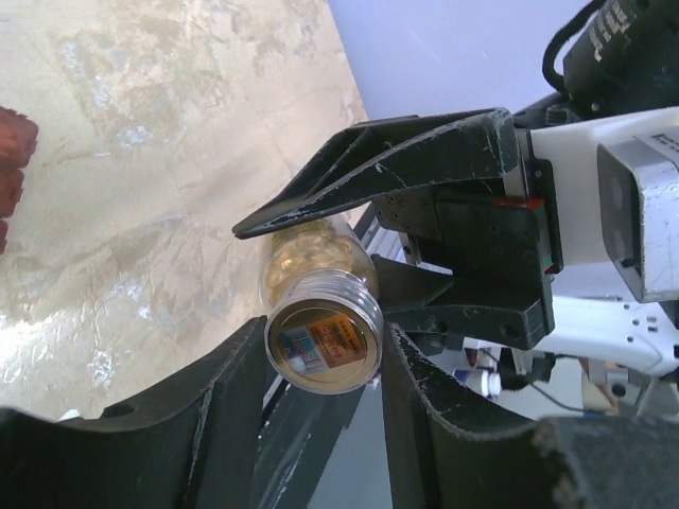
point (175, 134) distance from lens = 32.7 centimeters
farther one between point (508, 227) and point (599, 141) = Point (508, 227)
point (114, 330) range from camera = 27.6 centimeters
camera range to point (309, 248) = 17.1 centimeters
